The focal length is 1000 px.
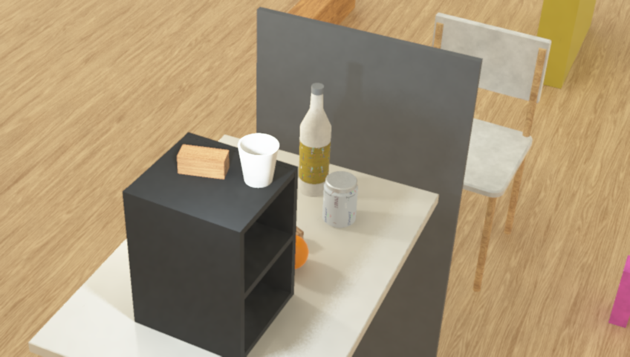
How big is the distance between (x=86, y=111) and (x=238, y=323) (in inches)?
109.51

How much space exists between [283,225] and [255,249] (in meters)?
0.084

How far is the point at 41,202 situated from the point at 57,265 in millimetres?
404

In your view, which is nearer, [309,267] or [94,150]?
[309,267]

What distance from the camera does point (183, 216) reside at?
1883mm

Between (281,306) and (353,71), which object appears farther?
(353,71)

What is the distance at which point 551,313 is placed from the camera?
3576mm

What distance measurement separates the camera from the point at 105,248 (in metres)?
3.771

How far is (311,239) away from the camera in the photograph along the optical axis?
237.7cm

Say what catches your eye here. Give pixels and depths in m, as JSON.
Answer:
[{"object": "bottle", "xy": [314, 146], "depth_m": 2.422}, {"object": "block", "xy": [203, 161], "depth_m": 1.954}]

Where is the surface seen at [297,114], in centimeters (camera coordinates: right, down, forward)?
(-5.0, -18.3, 287.0)

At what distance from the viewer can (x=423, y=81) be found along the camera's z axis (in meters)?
2.639

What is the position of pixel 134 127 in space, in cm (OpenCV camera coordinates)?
(-80.4, -22.7, 445.1)

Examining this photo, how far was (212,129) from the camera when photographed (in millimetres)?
4460

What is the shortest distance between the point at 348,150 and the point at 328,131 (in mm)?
454

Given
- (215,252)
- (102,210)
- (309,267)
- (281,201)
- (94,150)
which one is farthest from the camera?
(94,150)

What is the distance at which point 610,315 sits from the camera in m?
3.578

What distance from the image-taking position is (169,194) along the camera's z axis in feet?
6.313
